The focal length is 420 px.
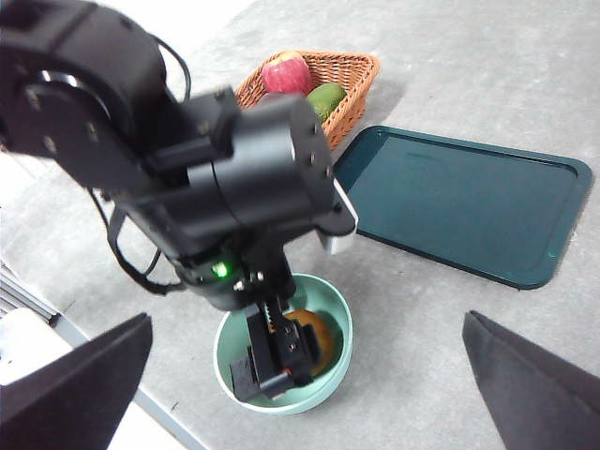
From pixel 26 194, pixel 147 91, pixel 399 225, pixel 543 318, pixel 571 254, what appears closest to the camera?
pixel 147 91

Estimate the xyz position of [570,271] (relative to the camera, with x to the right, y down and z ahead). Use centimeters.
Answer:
(22.7, 4.1, 36.8)

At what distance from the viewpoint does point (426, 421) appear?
327 mm

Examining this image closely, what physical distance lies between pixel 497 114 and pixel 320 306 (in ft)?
1.092

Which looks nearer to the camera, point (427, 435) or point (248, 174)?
point (248, 174)

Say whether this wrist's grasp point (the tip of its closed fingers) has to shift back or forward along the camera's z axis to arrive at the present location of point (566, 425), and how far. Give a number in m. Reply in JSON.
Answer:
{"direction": "back", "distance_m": 0.043}

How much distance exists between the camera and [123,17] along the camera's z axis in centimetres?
18.7

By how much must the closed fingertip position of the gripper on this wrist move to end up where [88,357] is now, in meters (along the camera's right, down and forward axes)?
(-0.050, 0.000, -0.029)

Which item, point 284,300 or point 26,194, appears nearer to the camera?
point 284,300

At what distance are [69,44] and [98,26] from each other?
18 mm

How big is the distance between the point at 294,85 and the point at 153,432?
0.447 m

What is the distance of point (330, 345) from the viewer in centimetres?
35.3

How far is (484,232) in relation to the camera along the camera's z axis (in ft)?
1.350

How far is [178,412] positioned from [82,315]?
19.7 cm

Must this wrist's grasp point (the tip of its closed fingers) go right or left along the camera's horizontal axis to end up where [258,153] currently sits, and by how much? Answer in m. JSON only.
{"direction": "left", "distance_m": 0.024}

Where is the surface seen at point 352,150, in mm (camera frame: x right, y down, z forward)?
(57, -95, 545)

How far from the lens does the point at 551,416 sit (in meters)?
0.085

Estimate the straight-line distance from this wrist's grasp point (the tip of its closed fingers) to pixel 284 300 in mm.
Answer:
203

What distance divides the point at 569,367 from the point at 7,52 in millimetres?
201

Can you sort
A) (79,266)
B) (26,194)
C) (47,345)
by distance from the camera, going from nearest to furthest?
(47,345) → (79,266) → (26,194)

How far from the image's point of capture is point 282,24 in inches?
33.69

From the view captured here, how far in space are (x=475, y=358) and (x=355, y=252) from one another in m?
0.332

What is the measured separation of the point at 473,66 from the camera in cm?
58.9

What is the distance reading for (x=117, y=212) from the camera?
0.844 feet

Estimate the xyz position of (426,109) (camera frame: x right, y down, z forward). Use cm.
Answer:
(15.7, -15.2, 56.0)

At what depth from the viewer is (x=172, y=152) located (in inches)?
7.58

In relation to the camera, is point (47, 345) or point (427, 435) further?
point (47, 345)
